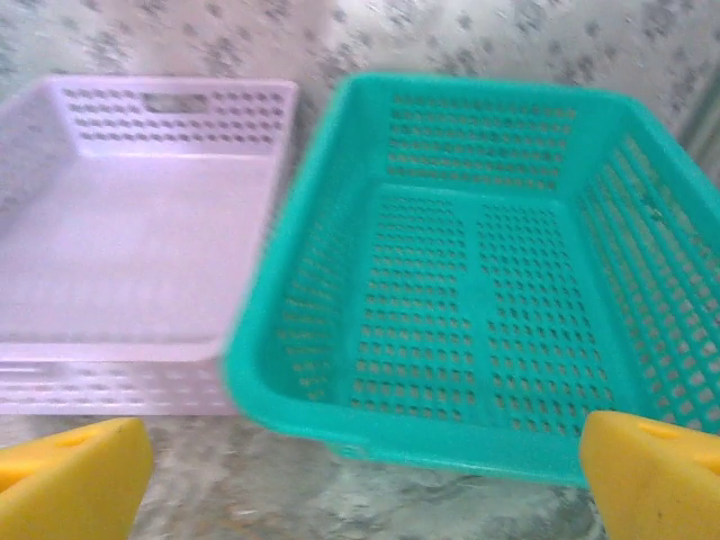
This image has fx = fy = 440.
The extra depth of pixel column 665, row 345 over pixel column 493, row 431 is 5 inches.
The extra depth of pixel column 389, row 61 over pixel column 615, row 207 is 3 inches.
The extra depth of pixel column 144, row 241 over pixel column 660, row 389 is 4 inches.
Along the camera's viewing axis, pixel column 609, row 507 is 3 inches out.
